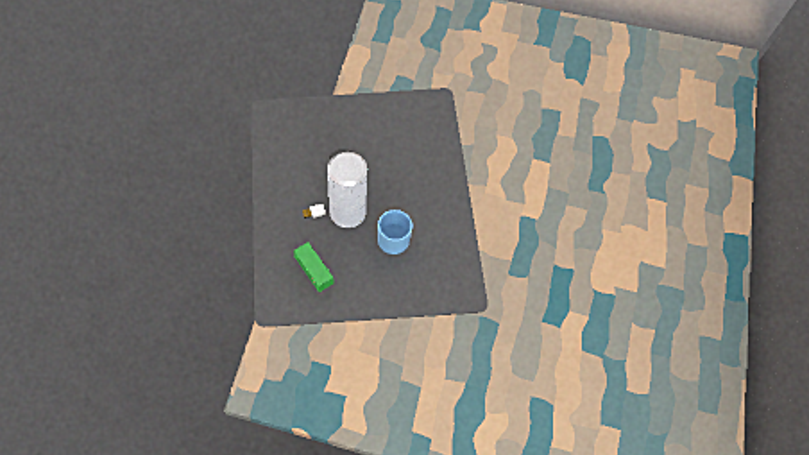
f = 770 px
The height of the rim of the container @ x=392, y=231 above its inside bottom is 3.9 cm.
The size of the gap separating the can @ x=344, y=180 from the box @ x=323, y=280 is 5.4 cm.
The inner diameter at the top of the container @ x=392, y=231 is 4.3 cm.
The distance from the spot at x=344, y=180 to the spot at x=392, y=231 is 14.4 cm.
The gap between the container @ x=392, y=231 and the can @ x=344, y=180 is 2.9 cm.
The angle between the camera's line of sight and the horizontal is 64°.
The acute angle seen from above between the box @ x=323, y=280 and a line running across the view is 54°.
